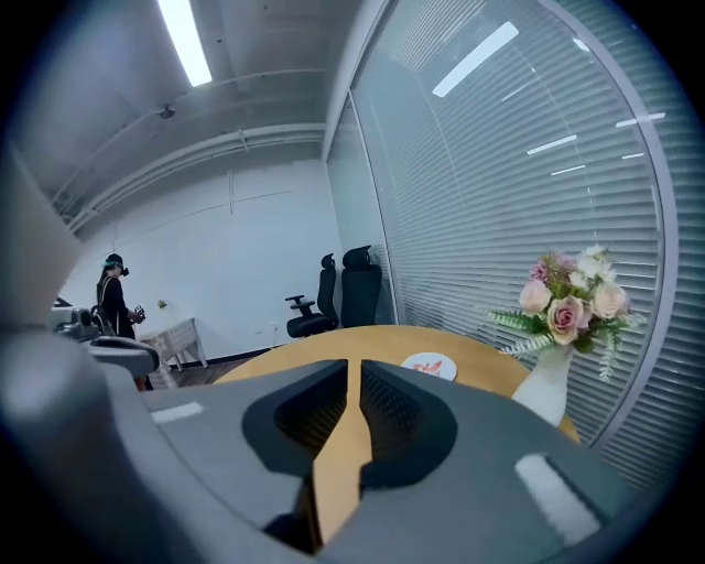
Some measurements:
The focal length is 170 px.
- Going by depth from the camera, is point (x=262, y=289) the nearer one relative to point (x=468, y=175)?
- no
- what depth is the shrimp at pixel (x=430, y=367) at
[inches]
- about 15.9 inches
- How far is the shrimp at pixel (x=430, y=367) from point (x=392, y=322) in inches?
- about 28.6 inches
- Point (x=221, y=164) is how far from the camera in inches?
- about 66.0 inches
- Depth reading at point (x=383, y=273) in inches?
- about 43.5 inches
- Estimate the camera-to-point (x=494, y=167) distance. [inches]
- about 12.7 inches
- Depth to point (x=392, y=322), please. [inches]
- about 44.3 inches
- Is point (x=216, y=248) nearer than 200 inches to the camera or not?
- yes
